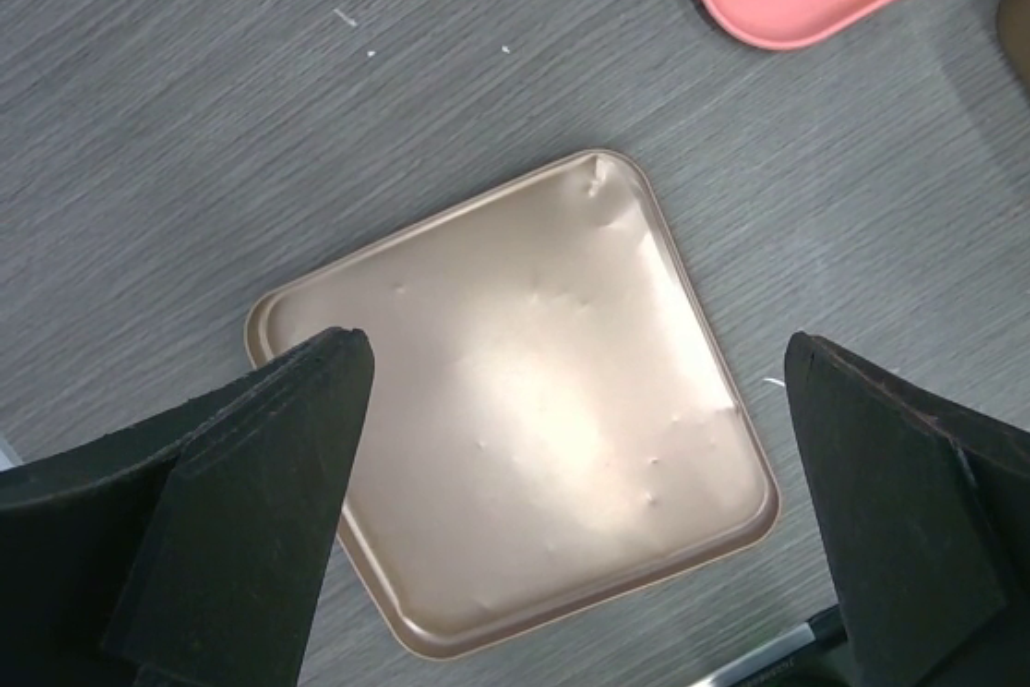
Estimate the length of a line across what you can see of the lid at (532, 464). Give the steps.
Real size ≈ 19.0 cm
Edge pixels: (427, 218), (593, 605)
Size in the image = √((593 − 427)² + (605 − 218)²) = 421 px
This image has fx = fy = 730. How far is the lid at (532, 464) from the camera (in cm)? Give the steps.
Depth = focal length × real size ÷ size in the image = 730 × 19.0 ÷ 421 = 32.9 cm
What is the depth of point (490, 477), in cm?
32.2
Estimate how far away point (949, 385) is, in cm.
31.0
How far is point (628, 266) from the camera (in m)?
0.305
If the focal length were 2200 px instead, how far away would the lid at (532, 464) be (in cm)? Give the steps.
Depth = focal length × real size ÷ size in the image = 2200 × 19.0 ÷ 421 = 99.3 cm
